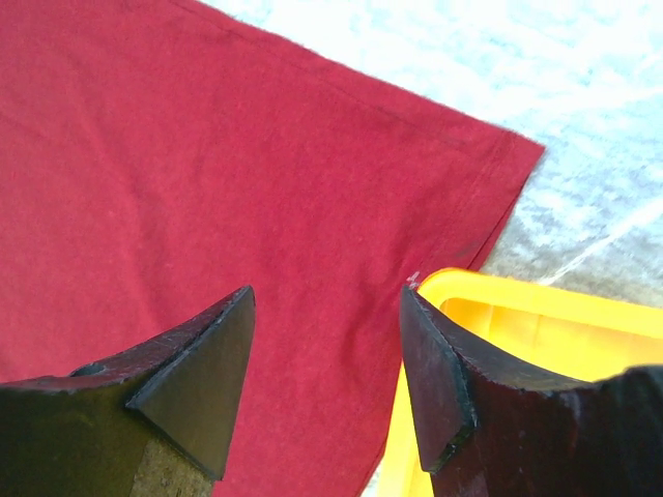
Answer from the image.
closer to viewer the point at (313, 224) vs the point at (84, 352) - the point at (313, 224)
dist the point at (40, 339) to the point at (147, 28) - 24.7 cm
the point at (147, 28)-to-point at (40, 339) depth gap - 4.2 cm
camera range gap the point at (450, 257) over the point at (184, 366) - 16.1 cm
